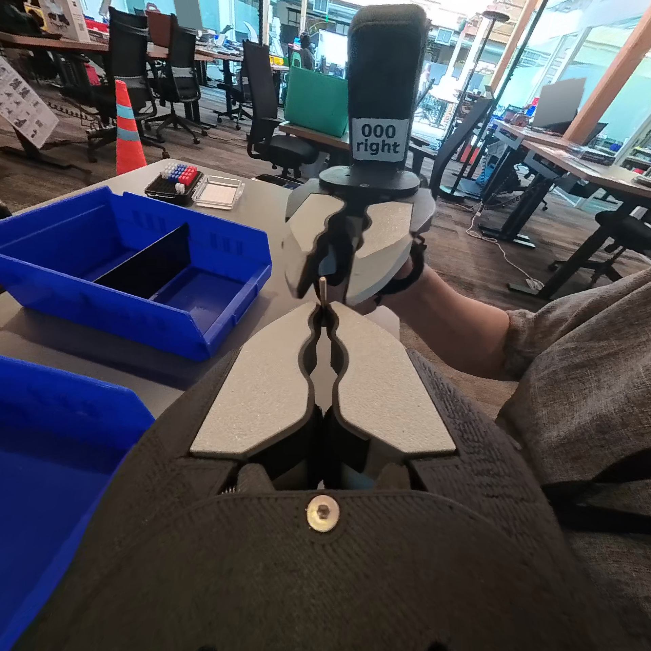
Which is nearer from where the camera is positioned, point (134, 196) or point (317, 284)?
point (317, 284)

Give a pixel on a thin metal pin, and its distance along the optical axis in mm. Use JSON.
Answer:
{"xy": [322, 290], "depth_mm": 127}

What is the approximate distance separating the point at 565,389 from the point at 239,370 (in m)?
0.314

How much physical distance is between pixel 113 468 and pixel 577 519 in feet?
1.302

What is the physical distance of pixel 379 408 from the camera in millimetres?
74

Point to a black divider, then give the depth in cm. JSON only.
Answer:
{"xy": [153, 263], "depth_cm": 40.7}

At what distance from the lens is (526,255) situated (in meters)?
2.730

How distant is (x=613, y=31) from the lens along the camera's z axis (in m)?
3.818

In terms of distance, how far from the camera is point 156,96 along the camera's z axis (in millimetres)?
3165

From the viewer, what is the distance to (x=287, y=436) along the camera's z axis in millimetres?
67

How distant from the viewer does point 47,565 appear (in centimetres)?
21.0

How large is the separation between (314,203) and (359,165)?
7.4cm

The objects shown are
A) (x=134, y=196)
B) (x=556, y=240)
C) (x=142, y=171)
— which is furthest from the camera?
(x=556, y=240)

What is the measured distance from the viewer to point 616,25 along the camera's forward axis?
380.2 cm

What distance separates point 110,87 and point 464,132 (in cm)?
280.7

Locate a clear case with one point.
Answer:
[218,192]

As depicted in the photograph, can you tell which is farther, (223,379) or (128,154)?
(128,154)

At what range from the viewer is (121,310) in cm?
31.5

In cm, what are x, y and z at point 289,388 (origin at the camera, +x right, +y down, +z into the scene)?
(-1.1, 1.8, 8.0)

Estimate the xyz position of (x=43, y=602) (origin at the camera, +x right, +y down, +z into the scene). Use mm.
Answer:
(-175, 172, 170)
